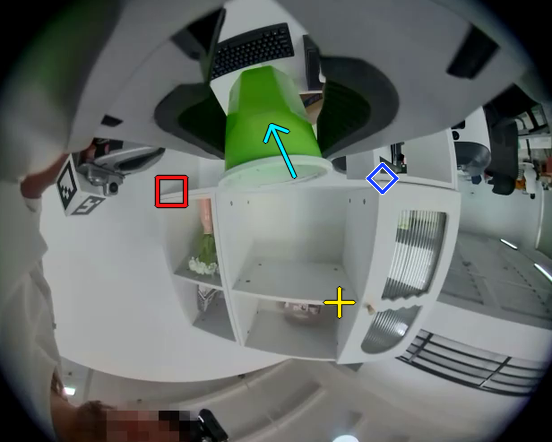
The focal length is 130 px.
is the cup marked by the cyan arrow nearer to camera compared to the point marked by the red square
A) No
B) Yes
B

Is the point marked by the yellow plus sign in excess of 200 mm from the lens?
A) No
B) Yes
B

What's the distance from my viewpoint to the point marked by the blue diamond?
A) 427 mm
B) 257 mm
B

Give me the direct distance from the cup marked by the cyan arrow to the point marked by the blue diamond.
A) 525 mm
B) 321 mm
B

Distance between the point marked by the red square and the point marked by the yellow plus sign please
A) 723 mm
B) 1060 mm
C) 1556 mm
A

